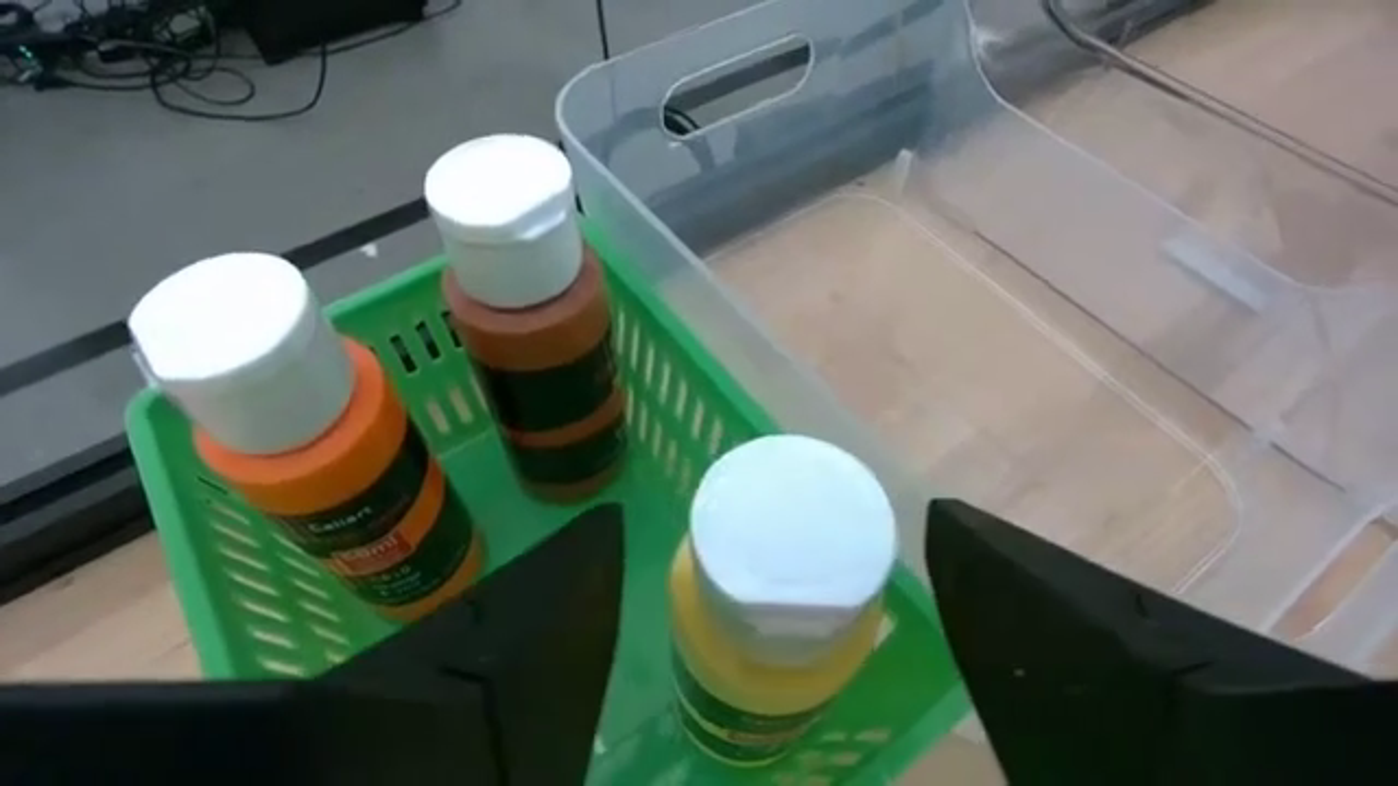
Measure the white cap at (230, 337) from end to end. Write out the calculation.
Real size ~ 3.3 cm
Edge pixels: (187, 267), (297, 445)
Size in the image = sqrt((297 - 187)**2 + (445 - 267)**2) = 209 px
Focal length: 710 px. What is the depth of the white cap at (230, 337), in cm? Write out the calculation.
Depth = focal length * real size / size in the image = 710 * 3.3 / 209 = 11.2 cm
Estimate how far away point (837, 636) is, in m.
0.092
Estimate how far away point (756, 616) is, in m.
0.088
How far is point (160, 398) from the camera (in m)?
0.154
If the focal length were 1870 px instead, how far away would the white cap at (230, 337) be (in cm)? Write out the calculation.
Depth = focal length * real size / size in the image = 1870 * 3.3 / 209 = 29.5 cm
